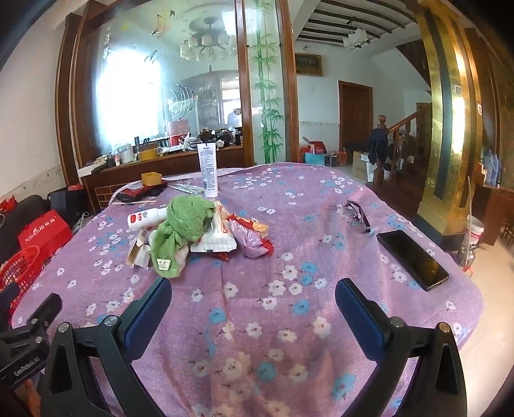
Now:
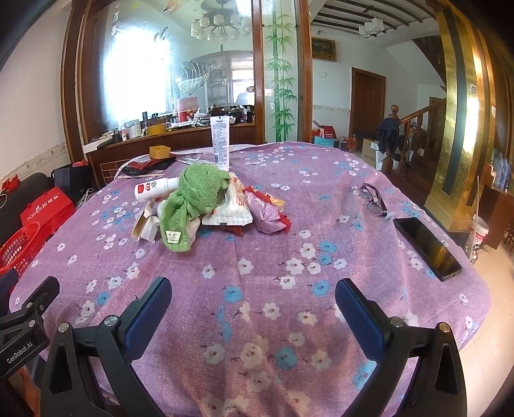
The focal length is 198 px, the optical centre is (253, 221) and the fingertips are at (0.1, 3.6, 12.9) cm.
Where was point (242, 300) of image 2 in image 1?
[225, 321]
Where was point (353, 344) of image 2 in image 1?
[330, 359]
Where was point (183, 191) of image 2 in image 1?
[171, 221]
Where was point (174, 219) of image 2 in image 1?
[164, 248]
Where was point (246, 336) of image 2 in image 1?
[227, 352]
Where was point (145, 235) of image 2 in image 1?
[139, 262]
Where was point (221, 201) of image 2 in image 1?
[207, 229]
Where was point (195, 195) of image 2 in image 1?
[181, 226]
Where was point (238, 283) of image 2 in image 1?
[222, 305]
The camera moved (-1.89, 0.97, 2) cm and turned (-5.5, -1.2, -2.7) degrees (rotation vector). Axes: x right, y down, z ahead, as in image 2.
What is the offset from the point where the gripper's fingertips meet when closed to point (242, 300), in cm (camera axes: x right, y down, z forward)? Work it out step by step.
Match in image 1: (225, 321)
Lens distortion: too large to triangulate
Depth ≈ 17.2 cm
Right of the camera ≈ -1.0 cm
Down from the camera ≈ 7.3 cm
From the fingertips = (right, down, depth) − fingertips = (-1.0, 7.3, 17.2) − (0.1, 3.6, 12.9) = (-1.1, 3.7, 4.3) cm
If I closed now, would that point be between the fingertips? no
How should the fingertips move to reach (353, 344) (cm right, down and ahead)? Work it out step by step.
Match in image 1: (330, 359)
Lens distortion: too large to triangulate
Depth ≈ 13.5 cm
Right of the camera ≈ 9.0 cm
Down from the camera ≈ 11.0 cm
From the fingertips = (right, down, depth) − fingertips = (9.0, 11.0, 13.5) − (0.1, 3.6, 12.9) = (8.9, 7.4, 0.6) cm
If I closed now, would that point be between the fingertips? no
